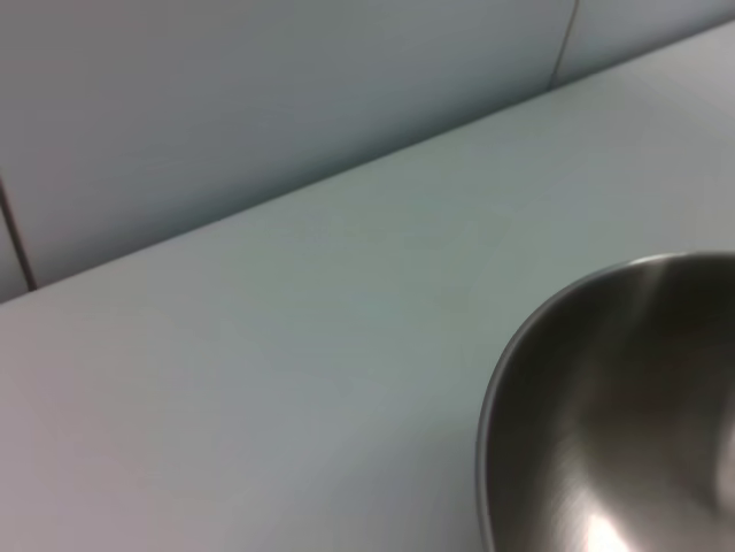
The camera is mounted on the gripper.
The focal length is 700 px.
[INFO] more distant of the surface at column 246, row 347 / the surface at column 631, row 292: The surface at column 246, row 347.
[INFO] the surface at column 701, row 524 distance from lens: 0.26 metres.
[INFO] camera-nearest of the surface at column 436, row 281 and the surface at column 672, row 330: The surface at column 672, row 330.
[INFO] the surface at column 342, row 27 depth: 0.36 metres.
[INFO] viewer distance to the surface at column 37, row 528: 0.25 metres.
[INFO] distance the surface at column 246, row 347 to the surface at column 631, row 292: 0.17 metres.
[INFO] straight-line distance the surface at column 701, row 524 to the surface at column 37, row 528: 0.24 metres.
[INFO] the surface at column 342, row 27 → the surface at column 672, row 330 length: 0.22 metres.
